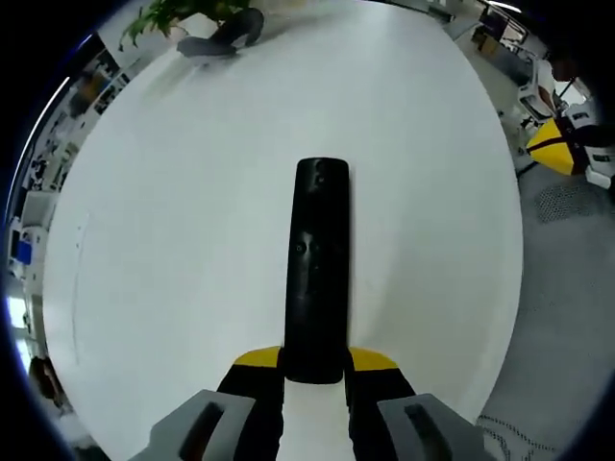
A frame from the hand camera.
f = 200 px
Q1. Camera-to-long black remote control at x=315, y=268 range? [centimetres]
A1. 11.5 centimeters

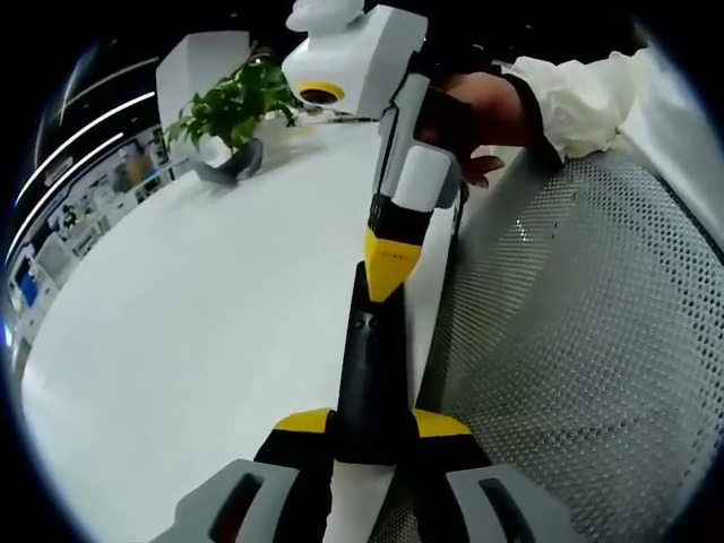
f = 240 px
Q2. Camera-to-potted plant at x=232, y=114 range? [centimetres]
A2. 36.2 centimeters

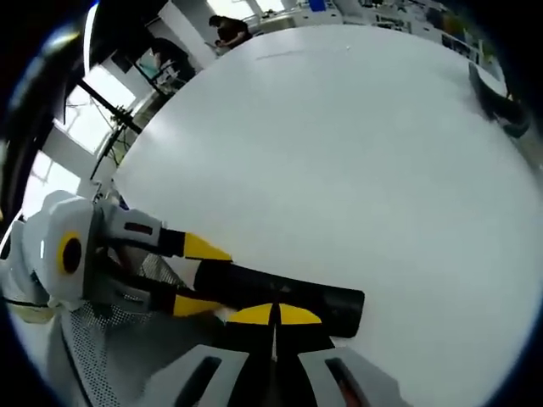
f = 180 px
Q3. Camera-to-remote at x=293, y=292 range? [centimetres]
A3. 12.5 centimeters

